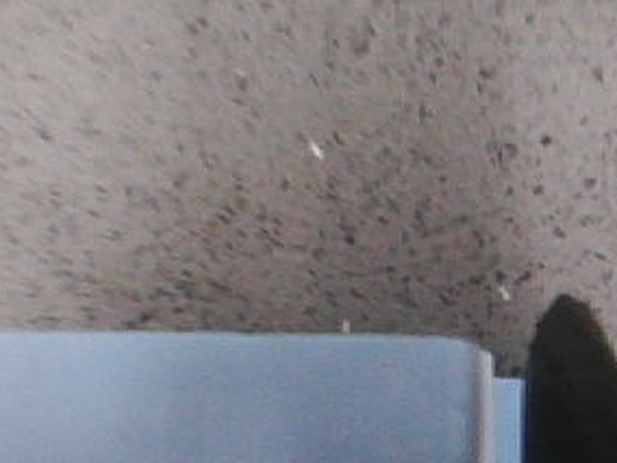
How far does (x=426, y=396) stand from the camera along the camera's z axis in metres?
0.100

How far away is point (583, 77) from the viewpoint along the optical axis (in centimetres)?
22.2

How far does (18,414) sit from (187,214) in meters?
0.137

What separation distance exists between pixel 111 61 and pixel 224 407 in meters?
0.165

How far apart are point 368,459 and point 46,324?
0.532 feet

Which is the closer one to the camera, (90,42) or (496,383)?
(496,383)

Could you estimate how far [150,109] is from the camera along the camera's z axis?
24.8cm

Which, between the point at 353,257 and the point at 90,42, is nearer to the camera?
the point at 353,257

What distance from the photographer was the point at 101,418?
0.345 ft

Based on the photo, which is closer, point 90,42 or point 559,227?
point 559,227

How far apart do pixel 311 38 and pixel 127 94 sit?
0.047 metres

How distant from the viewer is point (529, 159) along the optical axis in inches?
8.77

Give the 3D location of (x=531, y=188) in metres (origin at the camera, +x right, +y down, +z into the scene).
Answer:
(0.046, -0.009, 0.222)

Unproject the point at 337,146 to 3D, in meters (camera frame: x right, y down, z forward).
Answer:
(0.006, -0.019, 0.234)

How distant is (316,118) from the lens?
0.777 feet

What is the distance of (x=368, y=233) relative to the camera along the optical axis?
23.0 cm

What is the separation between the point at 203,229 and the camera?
240 mm

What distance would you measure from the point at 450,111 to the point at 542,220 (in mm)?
30

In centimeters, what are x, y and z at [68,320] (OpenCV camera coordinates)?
(-5.6, 2.1, 24.6)

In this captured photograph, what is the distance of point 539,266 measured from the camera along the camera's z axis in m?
0.219

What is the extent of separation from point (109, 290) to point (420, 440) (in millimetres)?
155
